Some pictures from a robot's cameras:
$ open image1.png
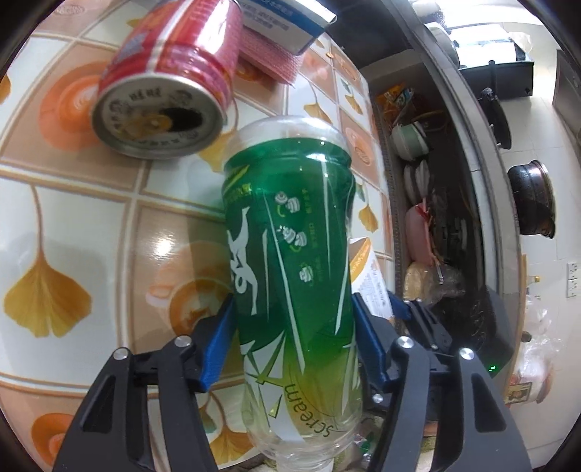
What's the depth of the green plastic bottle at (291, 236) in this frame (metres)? Depth: 0.087m.
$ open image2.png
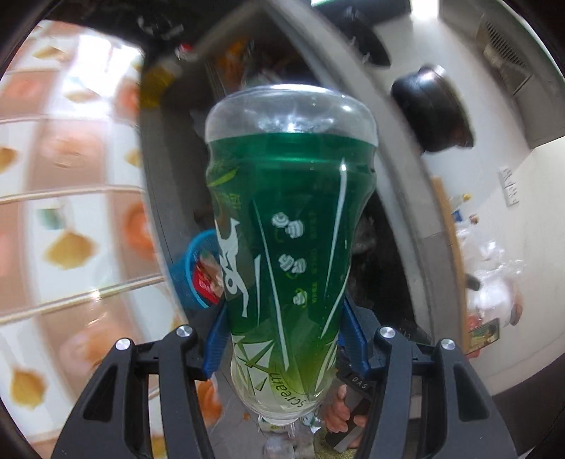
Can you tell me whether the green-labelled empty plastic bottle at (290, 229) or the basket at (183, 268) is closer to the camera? The green-labelled empty plastic bottle, I think.
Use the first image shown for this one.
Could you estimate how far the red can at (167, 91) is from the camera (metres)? The depth is 0.052m.
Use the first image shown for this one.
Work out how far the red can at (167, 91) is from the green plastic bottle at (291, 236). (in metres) I get 0.072m.
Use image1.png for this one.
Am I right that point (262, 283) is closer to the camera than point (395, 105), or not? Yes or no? yes
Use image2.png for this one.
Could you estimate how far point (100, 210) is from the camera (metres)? The depth is 0.145m.
